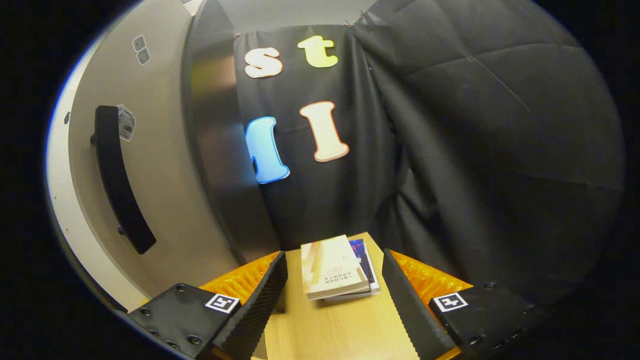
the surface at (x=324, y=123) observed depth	85.3 centimeters
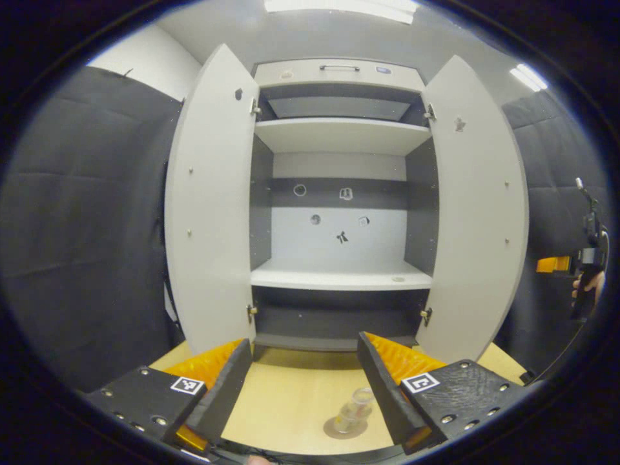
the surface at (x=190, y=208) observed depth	27.0 centimeters
